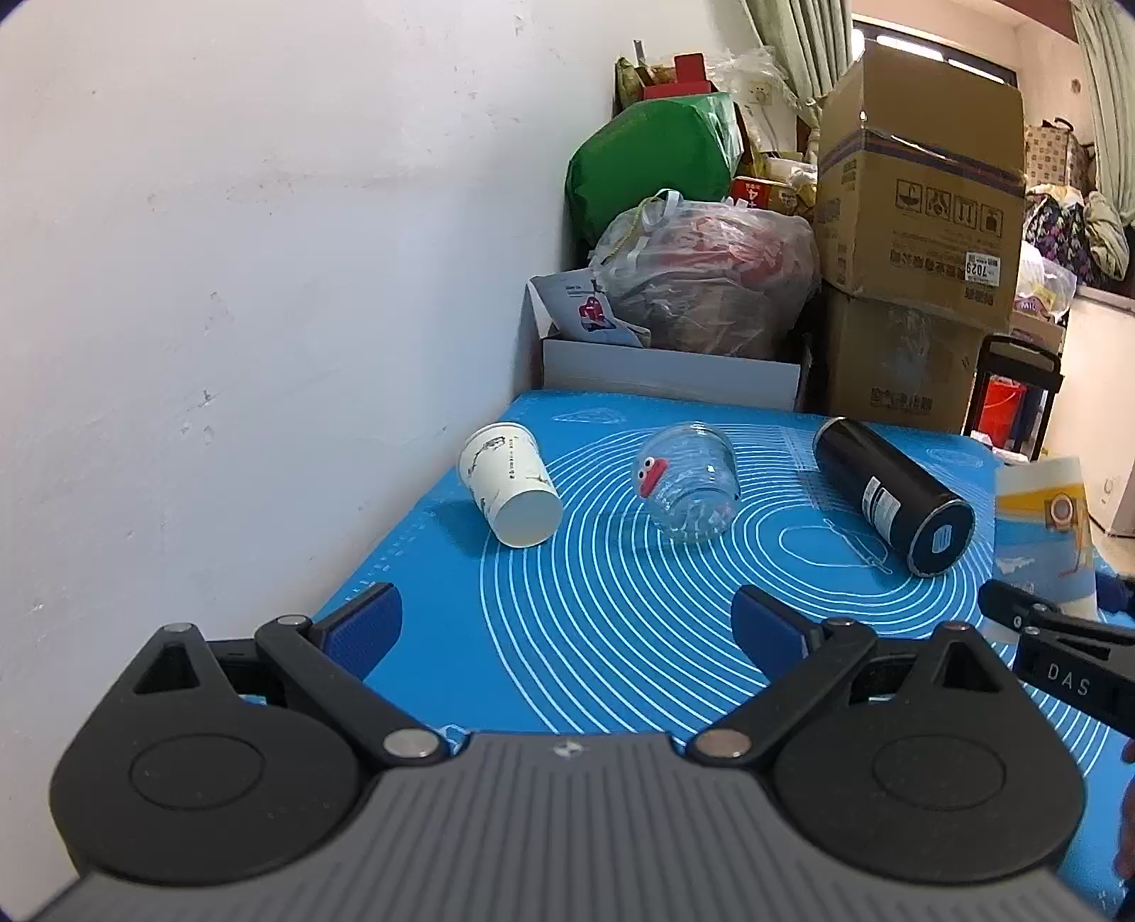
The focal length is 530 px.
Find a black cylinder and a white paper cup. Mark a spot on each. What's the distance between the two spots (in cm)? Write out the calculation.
Black cylinder: pixel (916, 513), depth ≈ 32.6 cm
White paper cup: pixel (502, 469), depth ≈ 37.1 cm
Difference in the image plane ≈ 30.1 cm
Depth difference = 37.1 − 32.6 = 4.5 cm
Straight-line distance = √(difference in the image plane² + depth difference²) = √(30.1² + 4.5²) = 30.4 cm
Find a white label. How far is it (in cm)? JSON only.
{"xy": [983, 267], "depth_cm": 50.7}
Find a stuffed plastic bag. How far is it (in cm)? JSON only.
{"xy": [718, 279], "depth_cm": 70.7}
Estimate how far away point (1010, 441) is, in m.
1.870
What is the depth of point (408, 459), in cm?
44.5
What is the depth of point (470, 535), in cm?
39.1
